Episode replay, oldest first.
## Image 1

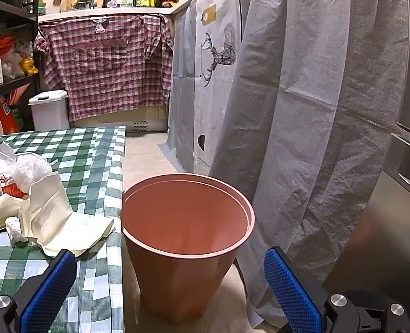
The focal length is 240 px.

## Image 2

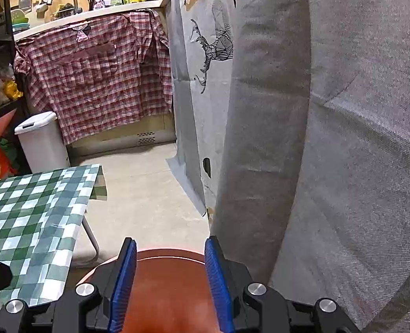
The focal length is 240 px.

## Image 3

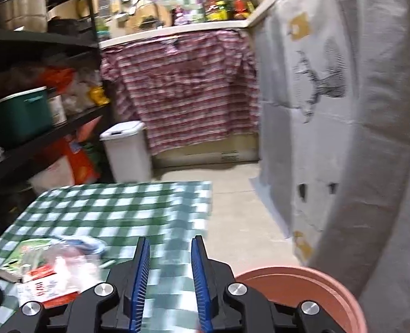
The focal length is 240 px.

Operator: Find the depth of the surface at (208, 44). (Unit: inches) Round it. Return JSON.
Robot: {"estimate_in": 46}
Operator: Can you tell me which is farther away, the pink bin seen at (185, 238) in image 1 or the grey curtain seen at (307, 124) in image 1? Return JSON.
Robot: {"estimate": "pink bin"}
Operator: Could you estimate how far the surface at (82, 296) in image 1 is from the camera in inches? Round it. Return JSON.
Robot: {"estimate_in": 8}
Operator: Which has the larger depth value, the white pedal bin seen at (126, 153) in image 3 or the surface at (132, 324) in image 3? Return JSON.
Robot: {"estimate": "white pedal bin seen at (126, 153) in image 3"}
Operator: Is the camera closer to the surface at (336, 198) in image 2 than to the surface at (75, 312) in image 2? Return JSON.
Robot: {"estimate": false}
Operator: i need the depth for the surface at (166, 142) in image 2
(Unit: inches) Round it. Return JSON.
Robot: {"estimate_in": 56}
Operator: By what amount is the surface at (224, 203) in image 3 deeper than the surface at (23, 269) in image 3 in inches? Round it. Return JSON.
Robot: {"estimate_in": 31}
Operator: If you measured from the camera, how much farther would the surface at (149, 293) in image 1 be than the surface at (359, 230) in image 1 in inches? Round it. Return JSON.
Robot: {"estimate_in": 5}
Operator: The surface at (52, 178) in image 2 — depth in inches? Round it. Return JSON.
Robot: {"estimate_in": 18}
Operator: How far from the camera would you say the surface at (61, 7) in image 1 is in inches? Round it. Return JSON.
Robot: {"estimate_in": 54}
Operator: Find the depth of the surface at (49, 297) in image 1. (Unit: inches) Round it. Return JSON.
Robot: {"estimate_in": 3}
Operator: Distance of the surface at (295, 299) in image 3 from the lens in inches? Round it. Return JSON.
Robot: {"estimate_in": 14}
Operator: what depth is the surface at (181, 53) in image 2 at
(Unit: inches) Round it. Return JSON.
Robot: {"estimate_in": 27}
